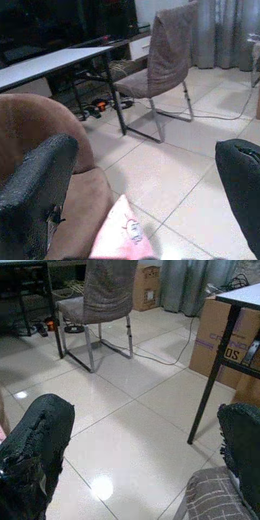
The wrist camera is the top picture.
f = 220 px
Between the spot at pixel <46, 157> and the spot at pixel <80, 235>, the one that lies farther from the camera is the spot at pixel <80, 235>.
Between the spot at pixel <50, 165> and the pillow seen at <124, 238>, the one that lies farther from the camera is the pillow seen at <124, 238>.
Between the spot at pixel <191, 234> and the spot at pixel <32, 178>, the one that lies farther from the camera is the spot at pixel <191, 234>.
